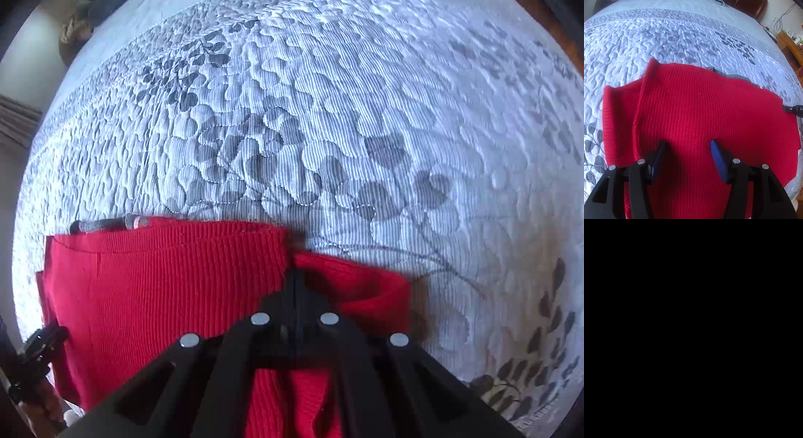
Which has the larger distance to the camera, the red ribbed knit garment at (696, 109) or the quilted bedspread at (620, 50)?
Options: the red ribbed knit garment | the quilted bedspread
the quilted bedspread
Is it more than 5.6 centimetres from the camera to point (643, 99)?
Options: No | Yes
Yes
Camera-to-point (669, 92) range?
Options: 26.6 centimetres | 13.1 centimetres | 54.0 centimetres | 6.4 centimetres
13.1 centimetres
Distance of point (693, 32) from the lens?
Options: 25.4 centimetres | 35.6 centimetres | 18.1 centimetres | 12.9 centimetres
25.4 centimetres
Please report the distance between the lens and point (690, 35).
Options: 41.6 centimetres | 24.1 centimetres
24.1 centimetres
Tell me the distance from the viewpoint to point (603, 85).
Options: 19.4 centimetres | 11.6 centimetres | 7.0 centimetres
11.6 centimetres
Along the viewing direction, how far away is point (654, 73)?
Options: 7.3 centimetres | 13.6 centimetres | 3.9 centimetres
13.6 centimetres
